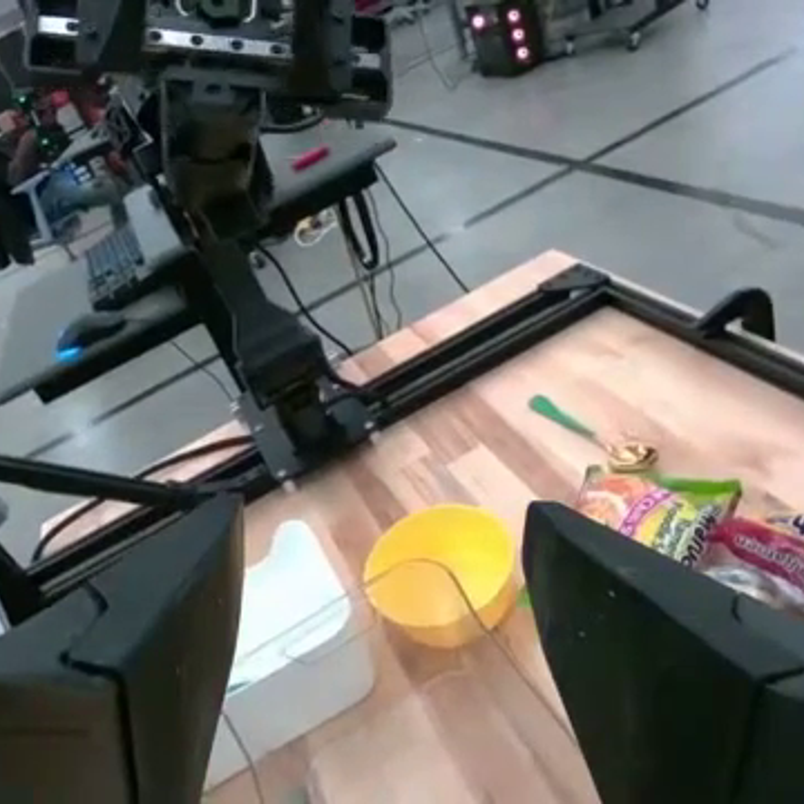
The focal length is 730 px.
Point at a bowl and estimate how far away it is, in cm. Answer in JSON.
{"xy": [450, 548], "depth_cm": 59.1}
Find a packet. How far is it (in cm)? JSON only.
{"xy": [664, 512], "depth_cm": 51.8}
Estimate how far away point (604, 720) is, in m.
0.082
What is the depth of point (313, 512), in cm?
74.2
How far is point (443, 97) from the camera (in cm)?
522.5
